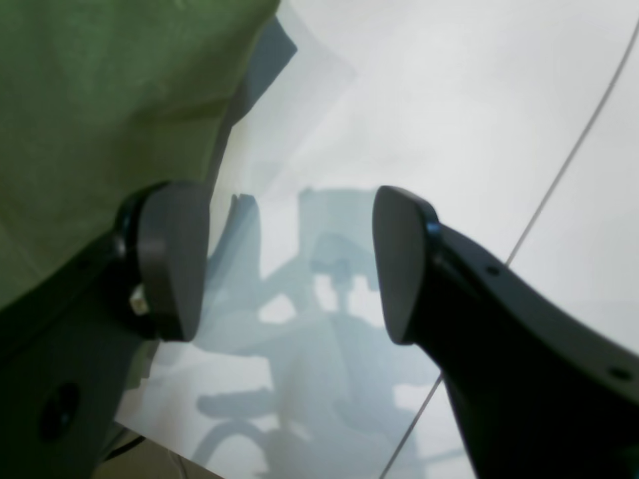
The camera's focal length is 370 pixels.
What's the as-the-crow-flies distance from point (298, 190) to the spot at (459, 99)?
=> 76 mm
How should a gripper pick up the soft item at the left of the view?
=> Pinch a fold or a loose edge of it gently and lift slowly so that it doesn't snag.
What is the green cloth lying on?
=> The green cloth is lying on a flat white surface.
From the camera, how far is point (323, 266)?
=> 180 mm
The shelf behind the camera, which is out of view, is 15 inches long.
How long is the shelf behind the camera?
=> 15 inches
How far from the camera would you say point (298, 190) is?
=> 171 mm
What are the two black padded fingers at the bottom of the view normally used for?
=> They are normally used to grip and hold objects between them.
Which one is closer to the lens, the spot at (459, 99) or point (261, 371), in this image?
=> the spot at (459, 99)
